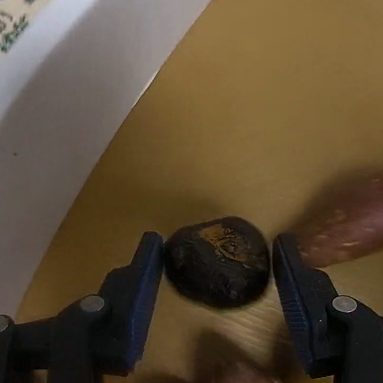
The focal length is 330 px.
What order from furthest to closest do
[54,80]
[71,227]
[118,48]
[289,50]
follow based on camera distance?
[289,50] > [71,227] > [118,48] > [54,80]

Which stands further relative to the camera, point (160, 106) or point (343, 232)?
point (160, 106)

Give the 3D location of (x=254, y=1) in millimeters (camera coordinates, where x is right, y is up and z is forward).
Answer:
(43, 133, 198)

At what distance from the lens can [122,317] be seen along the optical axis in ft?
0.26

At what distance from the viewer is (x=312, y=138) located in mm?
179

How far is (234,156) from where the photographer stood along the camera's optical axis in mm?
176

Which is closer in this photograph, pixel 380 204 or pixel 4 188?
pixel 4 188

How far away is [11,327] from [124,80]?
0.395 ft

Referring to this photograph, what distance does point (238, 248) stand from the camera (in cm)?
10.3

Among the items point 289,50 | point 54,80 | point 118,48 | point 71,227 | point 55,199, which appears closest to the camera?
point 54,80

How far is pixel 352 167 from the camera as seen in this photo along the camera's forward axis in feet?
0.58

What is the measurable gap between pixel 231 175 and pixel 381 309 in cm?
12.0

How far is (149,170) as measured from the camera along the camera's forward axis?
0.569 ft

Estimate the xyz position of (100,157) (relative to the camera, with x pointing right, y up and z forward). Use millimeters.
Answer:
(-50, 18, 174)

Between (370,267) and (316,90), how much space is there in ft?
0.37

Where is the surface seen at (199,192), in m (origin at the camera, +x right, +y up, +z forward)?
(0.004, 0.000, 0.172)

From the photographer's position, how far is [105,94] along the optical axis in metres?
0.14

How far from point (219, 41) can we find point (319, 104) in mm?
74

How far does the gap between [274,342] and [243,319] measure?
0.02m

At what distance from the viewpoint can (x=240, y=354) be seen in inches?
6.13

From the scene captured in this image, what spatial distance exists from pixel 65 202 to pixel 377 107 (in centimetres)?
19.7

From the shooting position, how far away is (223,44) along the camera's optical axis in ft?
0.62

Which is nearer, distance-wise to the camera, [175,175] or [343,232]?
[343,232]
